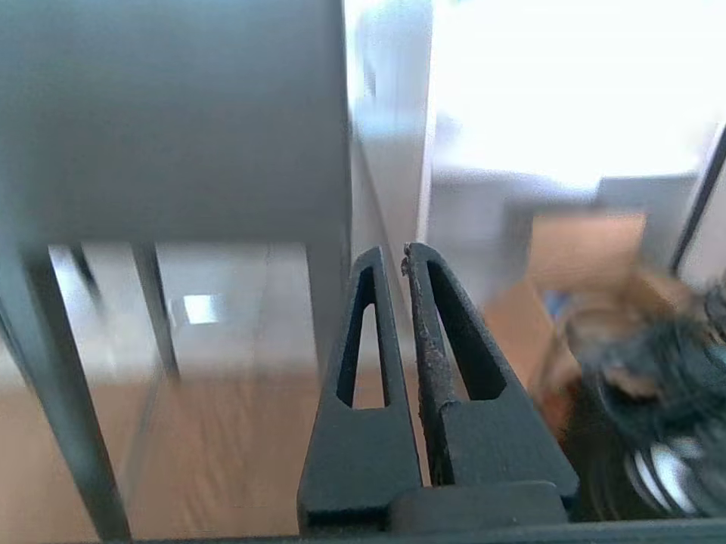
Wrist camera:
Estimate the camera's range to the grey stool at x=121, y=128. about 42.9 centimeters
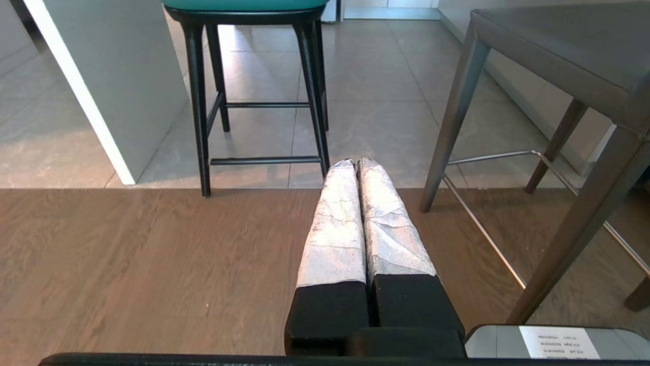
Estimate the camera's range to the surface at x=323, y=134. about 97.3 centimeters
